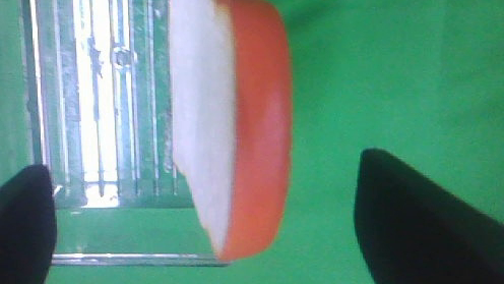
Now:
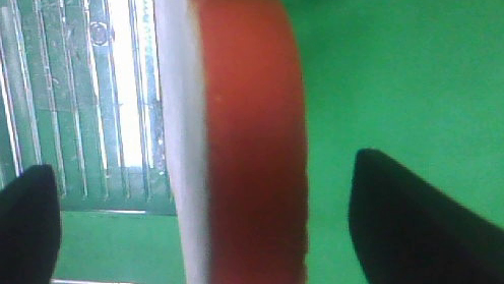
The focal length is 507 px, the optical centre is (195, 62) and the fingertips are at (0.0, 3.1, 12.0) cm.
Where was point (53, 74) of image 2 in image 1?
[82, 91]
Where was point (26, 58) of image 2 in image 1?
[62, 78]
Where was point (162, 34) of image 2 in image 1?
[176, 51]
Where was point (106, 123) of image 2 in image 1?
[123, 130]
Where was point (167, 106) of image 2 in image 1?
[179, 106]
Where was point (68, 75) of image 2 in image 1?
[94, 91]
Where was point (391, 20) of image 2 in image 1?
[346, 44]
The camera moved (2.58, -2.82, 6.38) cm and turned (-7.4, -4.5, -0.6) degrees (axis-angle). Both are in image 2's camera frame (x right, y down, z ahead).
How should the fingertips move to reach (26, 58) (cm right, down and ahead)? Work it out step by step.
Match in image 1: (62, 78)
Lens distortion: small
Without the rotation = (62, 78) rotated by (7.4, 4.5, 0.6) degrees = (104, 11)
Disparity in x = 104 − 26 = 78 px
Pixels from centre = 104 − 195 = -91 px
Depth = (focal length × move right − pixels from centre × move ahead) ÷ disparity = (507 × 2.58 − (-91) × 6.38) ÷ 78 = (1308.06 − (-580.58)) ÷ 78 = 1888.64 ÷ 78 = 24.2 cm
Right of the camera = (x − centre x) × depth ÷ focal length = (26 − 195) × 24.2 ÷ 507 = -8.1 cm
Down from the camera = (y − centre y) × depth ÷ focal length = (58 − 62) × 24.2 ÷ 507 = -0.2 cm
Offset = (right, down, depth) − fingertips = (-8.1, -0.2, 24.2) − (0.0, 3.1, 12.0) = (-8.1, -3.3, 12.2) cm
Would closing now pinch that exact spot? no
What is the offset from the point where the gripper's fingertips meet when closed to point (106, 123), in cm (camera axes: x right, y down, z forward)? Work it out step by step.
Match in image 1: (123, 130)
Lens distortion: small
Without the rotation = (123, 130) rotated by (7.4, 4.5, 0.6) degrees = (163, 63)
Disparity in y = 63 − 123 = -60 px
Pixels from centre = 63 − 62 = 1 px
Depth = (focal length × move down − pixels from centre × move ahead) ÷ disparity = (507 × (-2.82) − 1 × 6.38) ÷ (-60) = (-1429.74 − 6.38) ÷ (-60) = -1436.12 ÷ (-60) = 23.9 cm
Right of the camera = (x − centre x) × depth ÷ focal length = (106 − 195) × 23.9 ÷ 507 = -4.2 cm
Down from the camera = (y − centre y) × depth ÷ focal length = (123 − 62) × 23.9 ÷ 507 = 2.9 cm
Offset = (right, down, depth) − fingertips = (-4.2, 2.9, 23.9) − (0.0, 3.1, 12.0) = (-4.2, -0.2, 11.9) cm
Would closing now pinch that exact spot? no
